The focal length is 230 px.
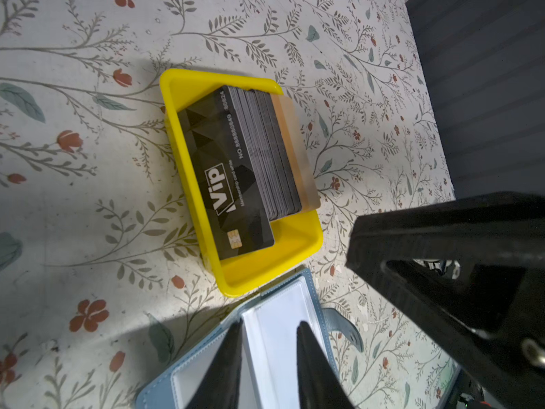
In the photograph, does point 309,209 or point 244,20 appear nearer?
point 309,209

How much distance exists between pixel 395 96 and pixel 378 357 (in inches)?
15.33

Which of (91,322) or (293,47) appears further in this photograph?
(293,47)

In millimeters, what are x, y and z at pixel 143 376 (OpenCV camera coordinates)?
(-76, 95, 133)

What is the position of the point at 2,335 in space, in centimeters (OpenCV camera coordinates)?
(-12.6, 5.7, 10.3)

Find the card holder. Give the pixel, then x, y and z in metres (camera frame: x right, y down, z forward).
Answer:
(274, 307), at (0.001, 0.078, 0.186)

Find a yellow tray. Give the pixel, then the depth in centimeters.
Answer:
(259, 276), 14.6 centimeters

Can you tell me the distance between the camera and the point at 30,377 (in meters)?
0.11

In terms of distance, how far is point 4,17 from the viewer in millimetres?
121

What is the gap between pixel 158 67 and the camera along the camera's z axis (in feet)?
0.55

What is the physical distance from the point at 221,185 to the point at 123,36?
120 mm

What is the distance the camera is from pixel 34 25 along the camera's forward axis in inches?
5.05

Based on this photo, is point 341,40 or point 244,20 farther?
point 341,40

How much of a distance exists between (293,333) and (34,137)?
0.21 metres

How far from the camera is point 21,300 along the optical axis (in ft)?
0.36

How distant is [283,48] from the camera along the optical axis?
25.7 centimetres

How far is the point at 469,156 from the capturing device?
1.733ft

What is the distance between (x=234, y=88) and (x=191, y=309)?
142 mm

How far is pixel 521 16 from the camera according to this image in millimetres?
443
